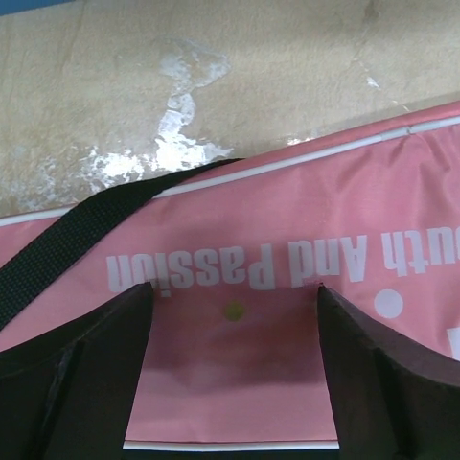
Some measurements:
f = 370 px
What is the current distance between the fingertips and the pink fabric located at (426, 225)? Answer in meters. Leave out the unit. 0.085
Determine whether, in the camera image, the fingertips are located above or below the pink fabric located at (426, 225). below
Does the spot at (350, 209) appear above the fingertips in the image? yes
